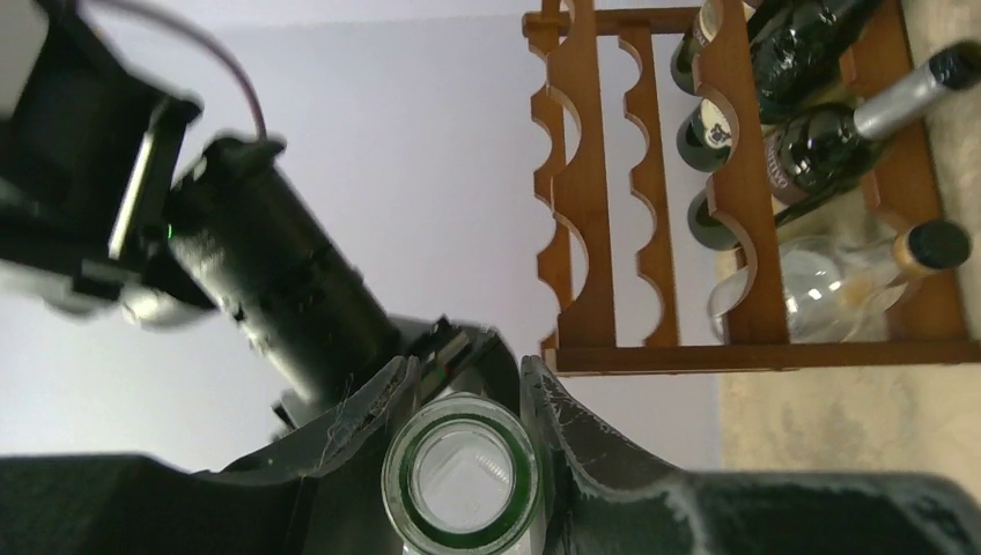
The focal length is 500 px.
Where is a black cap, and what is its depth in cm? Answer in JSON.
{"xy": [938, 242], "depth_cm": 27.5}
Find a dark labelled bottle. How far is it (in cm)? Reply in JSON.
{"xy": [802, 43], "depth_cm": 38.5}
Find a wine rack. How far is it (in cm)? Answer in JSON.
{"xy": [931, 340], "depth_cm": 31.1}
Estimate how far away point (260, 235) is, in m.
0.206
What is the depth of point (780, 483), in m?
0.033
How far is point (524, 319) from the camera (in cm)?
72.3
